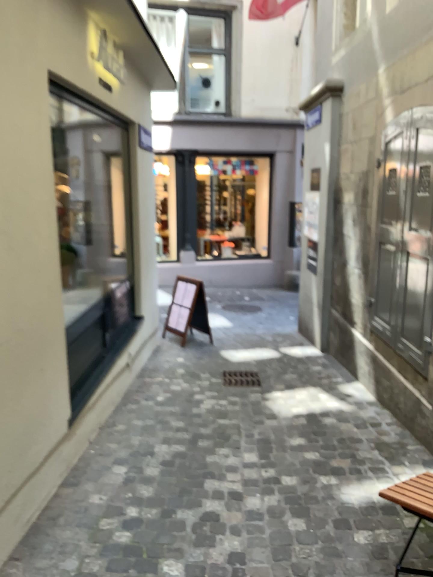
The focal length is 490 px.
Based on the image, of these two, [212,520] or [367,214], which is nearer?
[212,520]

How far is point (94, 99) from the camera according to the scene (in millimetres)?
3238

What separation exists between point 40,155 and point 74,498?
69.0 inches

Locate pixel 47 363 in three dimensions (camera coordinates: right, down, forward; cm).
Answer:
(-85, 38, 244)

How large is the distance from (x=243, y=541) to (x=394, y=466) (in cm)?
110

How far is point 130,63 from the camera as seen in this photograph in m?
4.18

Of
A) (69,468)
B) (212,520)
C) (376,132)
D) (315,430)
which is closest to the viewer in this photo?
(212,520)

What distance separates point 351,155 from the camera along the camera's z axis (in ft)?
15.3

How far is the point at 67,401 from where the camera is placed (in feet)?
9.06

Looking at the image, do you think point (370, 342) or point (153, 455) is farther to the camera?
point (370, 342)

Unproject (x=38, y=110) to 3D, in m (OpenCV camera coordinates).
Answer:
(-0.85, -0.83, 2.30)

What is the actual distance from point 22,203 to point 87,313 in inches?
63.6

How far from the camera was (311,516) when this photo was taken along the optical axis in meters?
2.42

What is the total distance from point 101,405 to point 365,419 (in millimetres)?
1948

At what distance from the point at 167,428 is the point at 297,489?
114 cm

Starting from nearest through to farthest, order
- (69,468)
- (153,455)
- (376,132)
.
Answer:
(69,468)
(153,455)
(376,132)

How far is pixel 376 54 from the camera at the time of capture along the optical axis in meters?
3.98

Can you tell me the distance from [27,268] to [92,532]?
1.27m

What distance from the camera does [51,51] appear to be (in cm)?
246

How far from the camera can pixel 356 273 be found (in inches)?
176

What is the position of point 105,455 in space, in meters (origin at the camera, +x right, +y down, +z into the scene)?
(-0.69, 1.05, 3.03)

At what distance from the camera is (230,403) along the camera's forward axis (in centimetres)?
404
